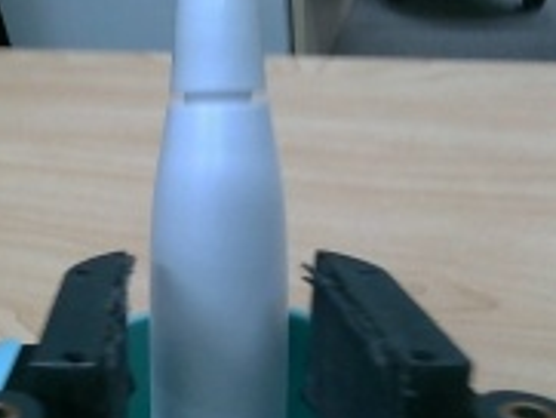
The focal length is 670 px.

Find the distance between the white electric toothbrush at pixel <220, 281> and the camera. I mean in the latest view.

about 92 mm

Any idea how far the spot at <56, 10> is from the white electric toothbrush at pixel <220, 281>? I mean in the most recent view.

about 1469 mm

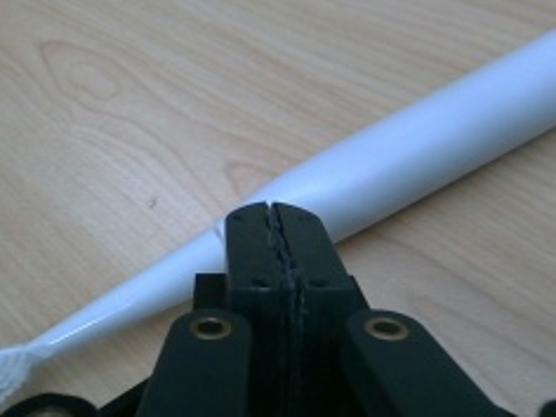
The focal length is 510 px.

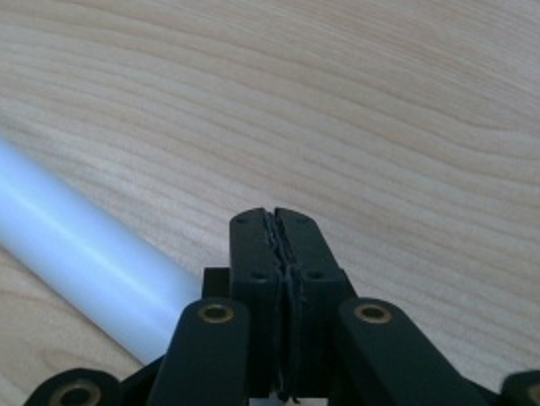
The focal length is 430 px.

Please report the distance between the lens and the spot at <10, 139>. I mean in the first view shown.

about 381 mm

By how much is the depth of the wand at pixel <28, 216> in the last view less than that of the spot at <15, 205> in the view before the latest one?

42 mm

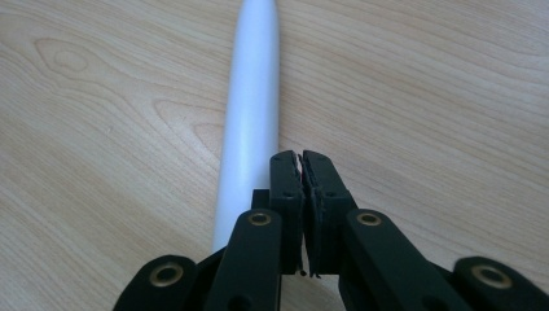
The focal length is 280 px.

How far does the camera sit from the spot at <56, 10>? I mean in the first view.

about 1414 mm

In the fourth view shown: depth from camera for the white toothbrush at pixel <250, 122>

about 129 mm

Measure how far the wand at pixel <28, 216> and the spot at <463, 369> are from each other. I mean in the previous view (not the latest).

about 130 mm

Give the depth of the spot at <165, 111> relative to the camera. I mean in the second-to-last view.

about 150 mm

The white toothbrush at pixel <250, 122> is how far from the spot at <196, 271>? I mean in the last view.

about 82 mm

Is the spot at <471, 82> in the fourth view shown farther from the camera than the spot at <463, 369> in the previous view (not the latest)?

yep

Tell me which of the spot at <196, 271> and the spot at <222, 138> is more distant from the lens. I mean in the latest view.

the spot at <222, 138>

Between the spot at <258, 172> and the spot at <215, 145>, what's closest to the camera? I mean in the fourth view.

the spot at <258, 172>

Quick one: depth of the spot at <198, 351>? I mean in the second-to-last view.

about 60 mm

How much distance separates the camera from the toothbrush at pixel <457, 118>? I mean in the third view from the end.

about 145 mm

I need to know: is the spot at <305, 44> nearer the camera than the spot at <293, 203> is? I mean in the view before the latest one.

nope

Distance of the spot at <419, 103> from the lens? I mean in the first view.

about 380 mm

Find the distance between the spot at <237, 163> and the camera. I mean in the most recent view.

about 122 mm

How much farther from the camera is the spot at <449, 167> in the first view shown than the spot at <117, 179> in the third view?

195 mm

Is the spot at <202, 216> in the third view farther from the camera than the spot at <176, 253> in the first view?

yep

